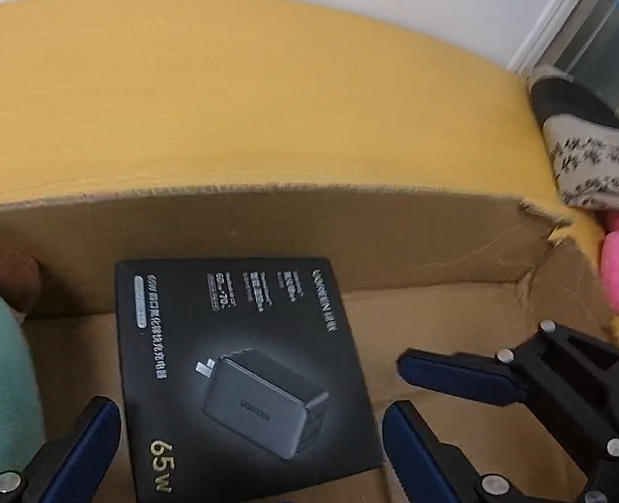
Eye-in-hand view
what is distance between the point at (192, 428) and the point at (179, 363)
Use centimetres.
2.4 cm
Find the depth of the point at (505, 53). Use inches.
27.7 in
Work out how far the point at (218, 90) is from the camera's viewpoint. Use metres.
0.316 m
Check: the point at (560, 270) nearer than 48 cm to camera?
yep
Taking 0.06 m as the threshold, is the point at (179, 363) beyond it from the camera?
yep
